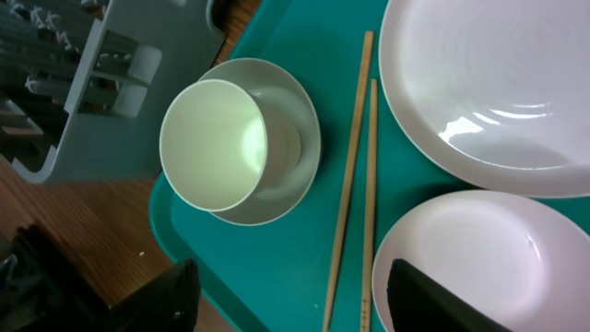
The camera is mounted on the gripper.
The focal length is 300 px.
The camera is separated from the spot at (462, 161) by 19 centimeters.
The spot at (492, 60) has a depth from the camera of 19 centimeters.
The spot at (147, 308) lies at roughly 6 centimeters from the camera.
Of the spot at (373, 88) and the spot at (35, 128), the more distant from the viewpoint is the spot at (35, 128).
